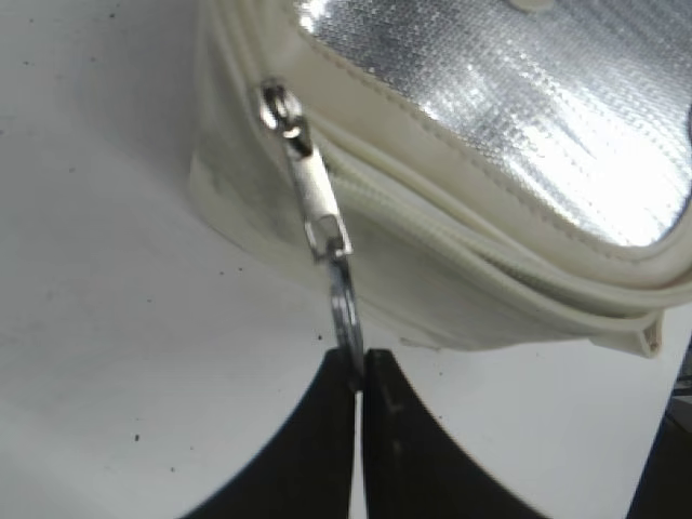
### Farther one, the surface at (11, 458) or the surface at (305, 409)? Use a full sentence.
Between the surface at (305, 409) and the surface at (11, 458), the one that lies farther from the camera is the surface at (11, 458).

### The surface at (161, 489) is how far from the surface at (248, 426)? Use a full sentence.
The distance from the surface at (248, 426) to the surface at (161, 489) is 41mm.

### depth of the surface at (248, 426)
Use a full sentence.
The camera is separated from the surface at (248, 426) by 232mm.

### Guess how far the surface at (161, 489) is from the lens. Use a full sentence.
The z-distance from the camera to the surface at (161, 489) is 218mm.

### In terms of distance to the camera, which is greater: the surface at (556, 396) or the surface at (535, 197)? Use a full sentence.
Looking at the surface at (556, 396) and the surface at (535, 197), the one further back is the surface at (556, 396).

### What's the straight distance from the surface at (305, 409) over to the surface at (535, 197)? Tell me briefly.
Straight-line distance, the surface at (305, 409) to the surface at (535, 197): 73mm.

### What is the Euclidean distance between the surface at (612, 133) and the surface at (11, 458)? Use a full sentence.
The direct distance between the surface at (612, 133) and the surface at (11, 458) works out to 238mm.

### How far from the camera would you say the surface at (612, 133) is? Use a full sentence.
In this image, the depth of the surface at (612, 133) is roughly 134mm.

